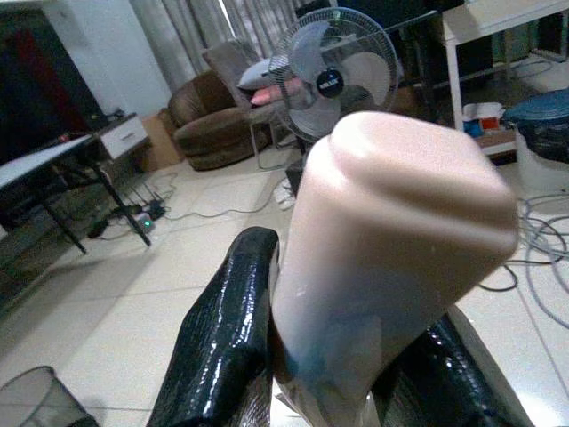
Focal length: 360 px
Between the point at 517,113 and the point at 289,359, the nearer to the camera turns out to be the point at 289,359.
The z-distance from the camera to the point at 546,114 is 111.1 cm.
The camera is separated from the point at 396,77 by 121.4 cm.
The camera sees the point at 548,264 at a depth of 101.5 cm.
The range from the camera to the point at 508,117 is 120.8 cm.
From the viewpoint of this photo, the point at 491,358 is 6.2 cm away.
